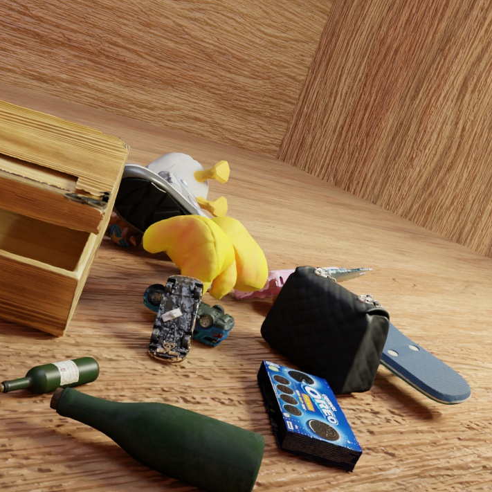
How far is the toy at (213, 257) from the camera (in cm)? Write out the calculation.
Edges: (165, 219), (262, 288)
Actual size ~ 15.9 cm
Size in the image = sqrt((262 - 165)**2 + (288 - 219)**2) = 119 px
Focal length ~ 630 px
Distance = focal length * actual size / size in the image = 630 * 15.9 / 119 = 84.2 cm
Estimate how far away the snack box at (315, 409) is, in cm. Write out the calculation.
Edges: (262, 361), (352, 470)
Actual size ~ 15.0 cm
Size in the image = sqrt((352 - 262)**2 + (470 - 361)**2) = 141 px
Distance = focal length * actual size / size in the image = 630 * 15.0 / 141 = 67.0 cm
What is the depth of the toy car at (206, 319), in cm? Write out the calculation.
Edges: (143, 295), (232, 328)
Actual size ~ 12.0 cm
Size in the image = sqrt((232 - 143)**2 + (328 - 295)**2) = 95 px
Distance = focal length * actual size / size in the image = 630 * 12.0 / 95 = 79.6 cm
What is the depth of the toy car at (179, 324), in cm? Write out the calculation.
Edges: (186, 276), (166, 361)
Actual size ~ 10.2 cm
Size in the image = sqrt((186 - 166)**2 + (361 - 276)**2) = 87 px
Distance = focal length * actual size / size in the image = 630 * 10.2 / 87 = 73.9 cm
